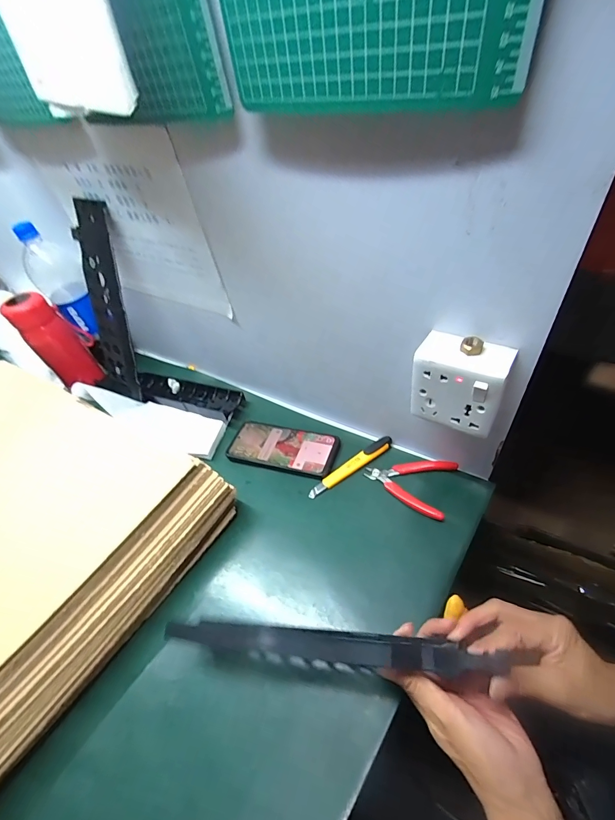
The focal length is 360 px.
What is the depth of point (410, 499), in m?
0.49
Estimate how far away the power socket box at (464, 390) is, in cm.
36.8
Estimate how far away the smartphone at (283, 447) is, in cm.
55.5
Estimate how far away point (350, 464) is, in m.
0.51
